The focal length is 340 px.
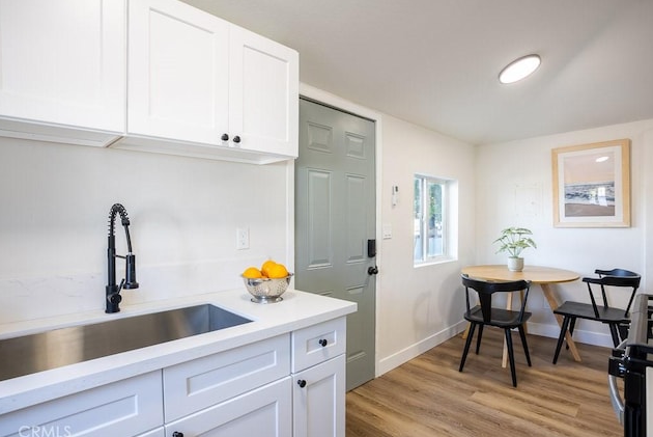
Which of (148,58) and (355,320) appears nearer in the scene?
(148,58)

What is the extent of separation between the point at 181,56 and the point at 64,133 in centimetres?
49

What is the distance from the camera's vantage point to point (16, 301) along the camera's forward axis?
119 centimetres

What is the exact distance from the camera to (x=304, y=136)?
7.04ft

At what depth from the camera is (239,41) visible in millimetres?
1446

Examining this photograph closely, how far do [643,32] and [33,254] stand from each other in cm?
347

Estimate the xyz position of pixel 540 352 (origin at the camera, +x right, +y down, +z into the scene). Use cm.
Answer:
(199, 125, 317)

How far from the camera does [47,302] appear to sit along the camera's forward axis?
124 centimetres

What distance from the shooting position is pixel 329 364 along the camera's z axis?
1420mm

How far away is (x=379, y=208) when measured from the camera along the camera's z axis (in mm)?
2703

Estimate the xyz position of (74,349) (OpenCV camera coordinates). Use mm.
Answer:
(-893, 462, 1199)

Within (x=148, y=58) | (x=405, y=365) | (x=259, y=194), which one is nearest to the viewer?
(x=148, y=58)

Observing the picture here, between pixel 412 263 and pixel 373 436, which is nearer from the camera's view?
pixel 373 436

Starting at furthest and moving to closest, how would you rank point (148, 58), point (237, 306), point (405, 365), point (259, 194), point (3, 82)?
point (405, 365) → point (259, 194) → point (237, 306) → point (148, 58) → point (3, 82)

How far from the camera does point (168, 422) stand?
963mm

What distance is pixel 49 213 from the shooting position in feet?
4.11

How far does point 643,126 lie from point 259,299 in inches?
148

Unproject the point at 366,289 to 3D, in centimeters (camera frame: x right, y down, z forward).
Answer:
(30, 53, 258)

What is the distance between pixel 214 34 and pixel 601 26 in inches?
92.1

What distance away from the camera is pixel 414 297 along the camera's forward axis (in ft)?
10.1

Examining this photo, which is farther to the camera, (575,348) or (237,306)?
(575,348)

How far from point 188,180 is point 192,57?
0.55 m

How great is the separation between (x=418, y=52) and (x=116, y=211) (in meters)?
1.89
